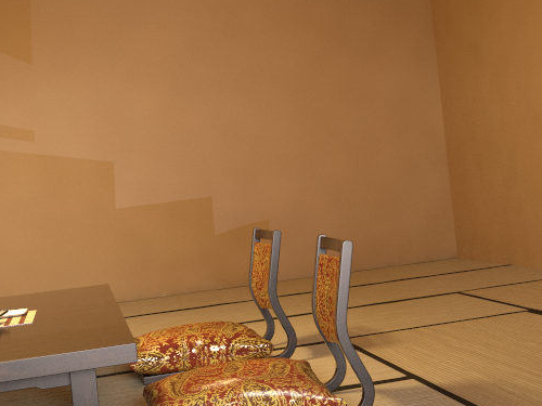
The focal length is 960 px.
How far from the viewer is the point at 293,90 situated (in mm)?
7361

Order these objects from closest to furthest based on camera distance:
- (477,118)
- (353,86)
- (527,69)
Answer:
(527,69), (477,118), (353,86)

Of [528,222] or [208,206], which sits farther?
[208,206]

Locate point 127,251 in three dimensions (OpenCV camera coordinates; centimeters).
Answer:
(-104, 35, 712)

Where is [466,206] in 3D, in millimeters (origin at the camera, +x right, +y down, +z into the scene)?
(1508, 26, 7323)

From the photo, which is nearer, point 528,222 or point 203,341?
point 203,341

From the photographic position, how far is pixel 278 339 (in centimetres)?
460

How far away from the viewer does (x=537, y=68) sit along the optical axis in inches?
235

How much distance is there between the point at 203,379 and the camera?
299 centimetres

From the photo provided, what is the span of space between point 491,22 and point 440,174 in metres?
1.49

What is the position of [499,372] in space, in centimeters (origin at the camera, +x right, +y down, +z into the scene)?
(79, 59, 332)

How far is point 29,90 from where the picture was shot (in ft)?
22.9

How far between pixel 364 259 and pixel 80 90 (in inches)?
97.7

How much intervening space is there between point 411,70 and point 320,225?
1437 mm

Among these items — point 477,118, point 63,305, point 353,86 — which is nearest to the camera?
point 63,305

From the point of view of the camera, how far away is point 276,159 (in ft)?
24.1

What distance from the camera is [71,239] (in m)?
7.04

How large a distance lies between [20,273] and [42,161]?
802mm

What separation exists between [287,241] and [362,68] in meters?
1.48

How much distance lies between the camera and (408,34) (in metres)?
7.55

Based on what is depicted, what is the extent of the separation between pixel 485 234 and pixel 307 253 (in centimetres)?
136

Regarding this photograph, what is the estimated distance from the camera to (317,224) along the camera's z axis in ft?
24.3

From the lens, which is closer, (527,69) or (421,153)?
(527,69)
